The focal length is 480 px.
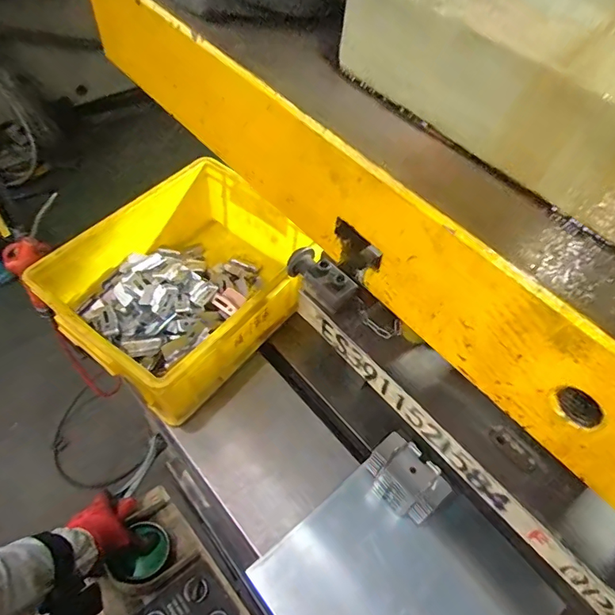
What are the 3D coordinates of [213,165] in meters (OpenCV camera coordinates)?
(-0.154, -0.233, 0.792)

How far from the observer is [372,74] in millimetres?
292

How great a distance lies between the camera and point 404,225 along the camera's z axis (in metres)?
0.257

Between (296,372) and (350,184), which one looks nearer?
(350,184)

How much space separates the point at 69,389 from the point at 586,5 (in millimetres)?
1820

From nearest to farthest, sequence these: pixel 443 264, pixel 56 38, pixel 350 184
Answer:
pixel 443 264, pixel 350 184, pixel 56 38

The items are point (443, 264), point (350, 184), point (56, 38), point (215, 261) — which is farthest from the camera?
point (56, 38)

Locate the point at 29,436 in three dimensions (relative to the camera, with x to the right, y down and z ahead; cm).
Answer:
(-96.5, 44.7, 168.0)

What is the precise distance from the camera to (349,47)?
30.0 cm

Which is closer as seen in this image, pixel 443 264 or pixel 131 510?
pixel 443 264

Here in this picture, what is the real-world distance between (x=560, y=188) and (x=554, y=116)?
0.114 ft

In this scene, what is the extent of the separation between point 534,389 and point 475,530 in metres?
0.436

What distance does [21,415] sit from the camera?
5.532 ft

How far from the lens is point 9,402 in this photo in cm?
171.1

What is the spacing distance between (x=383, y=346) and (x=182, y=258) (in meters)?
0.372

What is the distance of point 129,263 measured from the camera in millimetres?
727

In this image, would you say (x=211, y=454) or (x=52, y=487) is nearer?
(x=211, y=454)

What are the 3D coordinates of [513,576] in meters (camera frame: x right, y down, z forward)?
(0.245, 0.319, 0.573)

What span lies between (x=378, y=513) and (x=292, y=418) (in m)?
0.167

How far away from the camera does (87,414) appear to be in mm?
1725

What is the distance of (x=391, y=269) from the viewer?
11.40 inches

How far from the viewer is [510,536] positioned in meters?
0.601

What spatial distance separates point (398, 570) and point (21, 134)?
2.520 m
